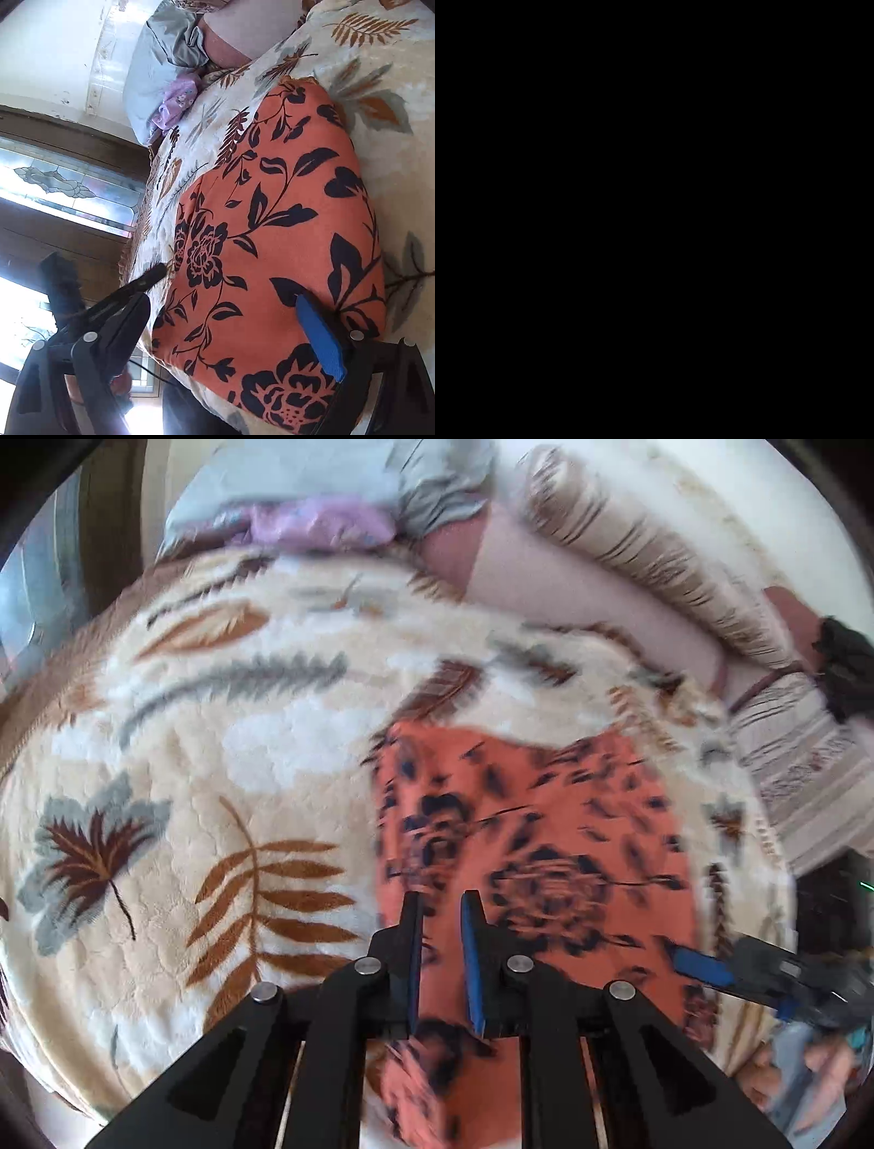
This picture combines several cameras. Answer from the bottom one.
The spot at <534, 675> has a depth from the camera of 15 in.
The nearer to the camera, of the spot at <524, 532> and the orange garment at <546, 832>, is the orange garment at <546, 832>.
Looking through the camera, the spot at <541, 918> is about 6 in away.
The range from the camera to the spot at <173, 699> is 8 in.
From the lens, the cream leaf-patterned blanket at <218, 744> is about 8 in away.
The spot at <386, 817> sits 7 in from the camera.
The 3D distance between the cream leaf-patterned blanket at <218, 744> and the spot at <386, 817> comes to 5 in.
